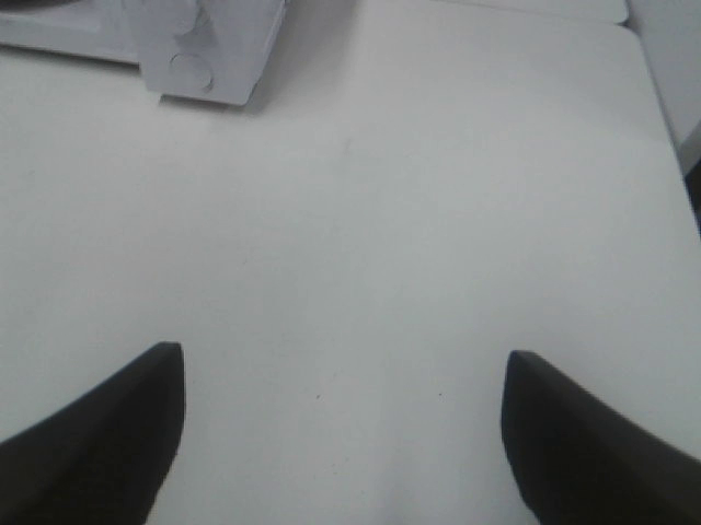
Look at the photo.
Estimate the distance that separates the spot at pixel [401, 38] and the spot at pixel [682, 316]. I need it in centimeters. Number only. 38.0
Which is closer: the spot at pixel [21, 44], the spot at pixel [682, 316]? spot at pixel [682, 316]
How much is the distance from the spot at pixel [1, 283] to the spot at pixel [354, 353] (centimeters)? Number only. 25.6
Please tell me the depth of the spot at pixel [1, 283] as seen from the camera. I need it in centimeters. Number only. 39.3
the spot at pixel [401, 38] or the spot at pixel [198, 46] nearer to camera spot at pixel [198, 46]
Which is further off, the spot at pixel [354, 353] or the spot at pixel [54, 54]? spot at pixel [54, 54]
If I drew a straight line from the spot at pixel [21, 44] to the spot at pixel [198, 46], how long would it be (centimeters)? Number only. 18.3
